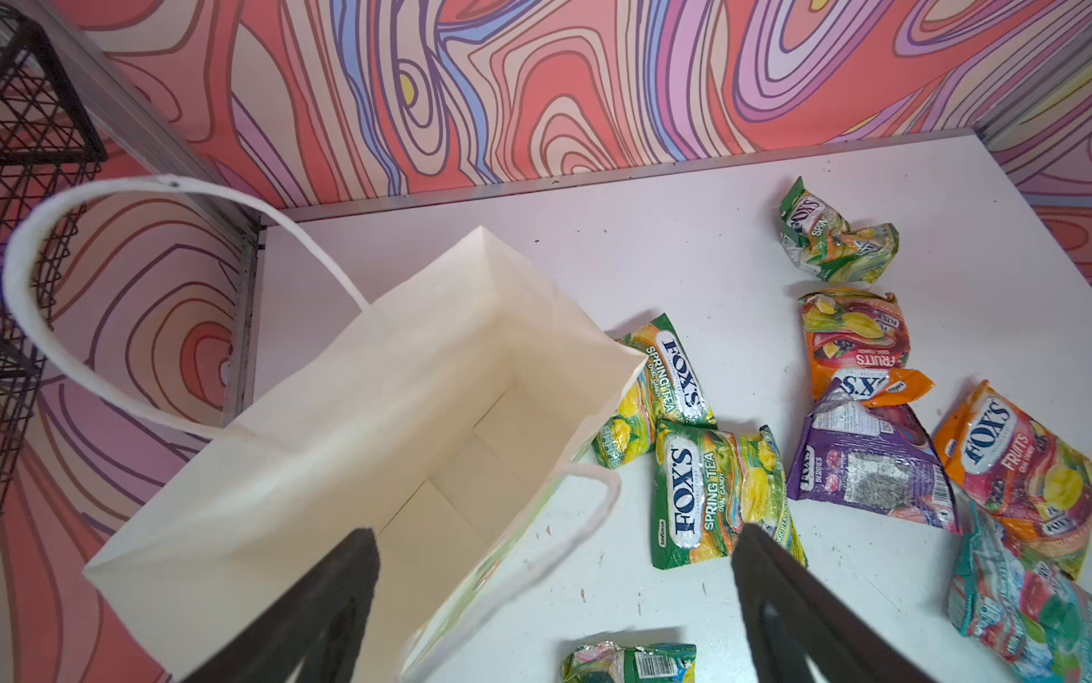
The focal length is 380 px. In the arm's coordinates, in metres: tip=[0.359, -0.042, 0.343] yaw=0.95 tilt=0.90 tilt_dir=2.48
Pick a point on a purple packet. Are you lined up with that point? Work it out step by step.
Purple packet: at (866, 463)
Going straight down, the gripper lands at: (529, 532)
Gap right in the picture: about 0.346 m
Gap up in the picture: about 0.056 m
Picture right, in the arm's axes = (cos(yaw), sin(yaw)) = (cos(0.95), sin(0.95)) = (0.582, 0.813)
Picture up, in the arm's axes = (-sin(yaw), cos(yaw)) = (-0.813, 0.582)
Move = gap right * picture right + gap up * picture up = 0.346 * (0.582, 0.813) + 0.056 * (-0.813, 0.582) = (0.156, 0.314) m
New position = tip + move = (0.359, -0.042) + (0.156, 0.314) = (0.515, 0.272) m
Length of the move = sqrt(0.156^2 + 0.314^2) = 0.351 m
Lined up (within 0.02 m)? 0.351 >= 0.02, so no
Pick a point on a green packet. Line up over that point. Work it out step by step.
Green packet: at (604, 662)
Going straight down, the gripper lands at: (529, 532)
Gap right in the picture: about 0.069 m
Gap up in the picture: about -0.100 m
Picture right, in the arm's axes = (cos(yaw), sin(yaw)) = (cos(0.95), sin(0.95)) = (0.582, 0.813)
Picture up, in the arm's axes = (-sin(yaw), cos(yaw)) = (-0.813, 0.582)
Move = gap right * picture right + gap up * picture up = 0.069 * (0.582, 0.813) + (-0.100) * (-0.813, 0.582) = (0.121, -0.002) m
New position = tip + move = (0.359, -0.042) + (0.121, -0.002) = (0.480, -0.044) m
Length of the move = sqrt(0.121^2 + (-0.002)^2) = 0.121 m
Lined up before the move (within 0.02 m)? 0.121 >= 0.02, so no
